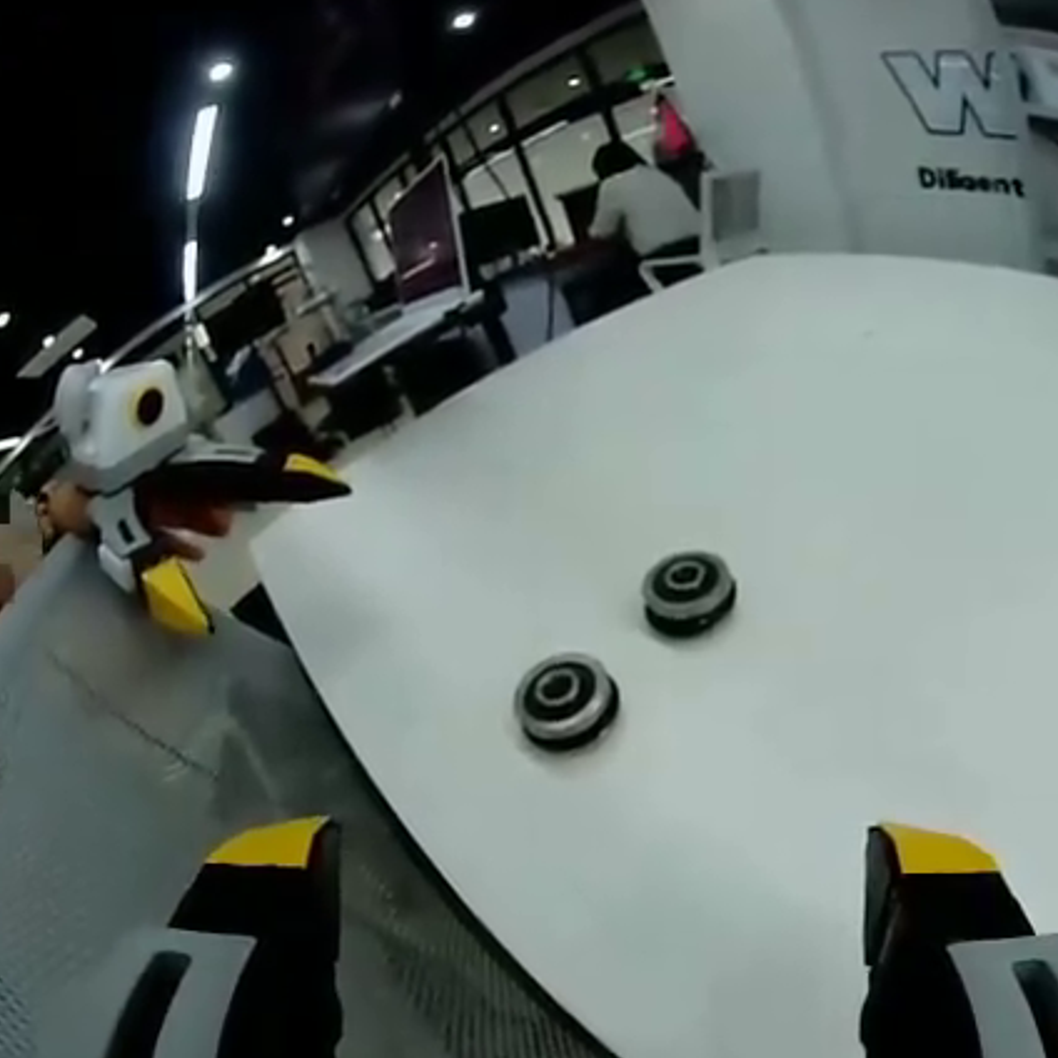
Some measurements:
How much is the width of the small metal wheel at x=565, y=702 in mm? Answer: 42 millimetres.
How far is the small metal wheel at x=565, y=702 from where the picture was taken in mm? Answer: 204 millimetres.
